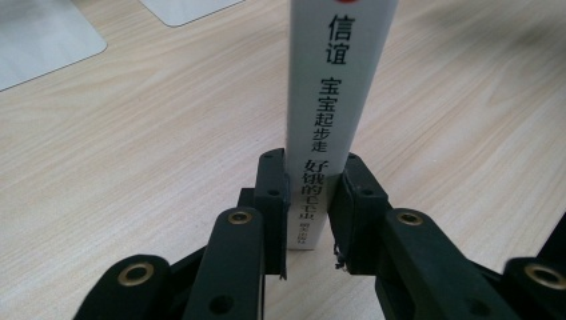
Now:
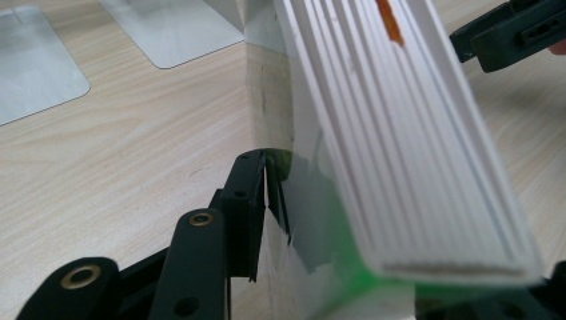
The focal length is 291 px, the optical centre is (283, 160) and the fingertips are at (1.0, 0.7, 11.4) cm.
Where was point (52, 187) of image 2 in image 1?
[80, 127]
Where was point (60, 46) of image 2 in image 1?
[77, 12]
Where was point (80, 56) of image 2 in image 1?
[96, 20]
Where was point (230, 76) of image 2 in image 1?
[237, 29]
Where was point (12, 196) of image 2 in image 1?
[45, 135]
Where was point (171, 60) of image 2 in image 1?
[180, 19]
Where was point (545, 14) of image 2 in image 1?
out of view
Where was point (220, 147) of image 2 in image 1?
[231, 88]
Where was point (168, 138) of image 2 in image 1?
[182, 83]
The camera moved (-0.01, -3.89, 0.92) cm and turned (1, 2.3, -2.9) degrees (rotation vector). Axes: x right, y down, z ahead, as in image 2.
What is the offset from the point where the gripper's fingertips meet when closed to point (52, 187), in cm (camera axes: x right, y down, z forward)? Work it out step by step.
Match in image 1: (80, 127)
Lens distortion: small
With the camera's turn undone = (80, 127) rotated by (-1, -2.3, 2.9) degrees = (64, 120)
Disparity in y = 120 - 187 = -67 px
Pixels from centre = 120 - 160 = -40 px
Depth = (focal length * move down - pixels from centre * move ahead) / disparity = (291 * (-3.89) - (-40) * 0.92) / (-67) = (-1131.99 - (-36.8)) / (-67) = -1095.19 / (-67) = 16.3 cm
Right of the camera ≈ -13.1 cm
Down from the camera ≈ 1.5 cm
Offset = (right, down, depth) - fingertips = (-13.1, 1.5, 16.3) - (1.0, 0.7, 11.4) = (-14.1, 0.8, 4.9) cm
If I closed now, would that point be between the fingertips? no
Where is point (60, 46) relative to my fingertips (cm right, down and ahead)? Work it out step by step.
Match in image 1: (77, 12)
Lens distortion: small
With the camera's turn undone = (77, 12) rotated by (-1, -2.3, 2.9) degrees = (69, 3)
Disparity in y = 3 - 46 = -43 px
Pixels from centre = 3 - 160 = -157 px
Depth = (focal length * move down - pixels from centre * move ahead) / disparity = (291 * (-3.89) - (-157) * 0.92) / (-43) = (-1131.99 - (-144.44)) / (-43) = -987.55 / (-43) = 23.0 cm
Right of the camera ≈ -17.8 cm
Down from the camera ≈ -9.1 cm
Offset = (right, down, depth) - fingertips = (-17.8, -9.1, 23.0) - (1.0, 0.7, 11.4) = (-18.8, -9.8, 11.6) cm
If I closed now, would that point be between the fingertips? no
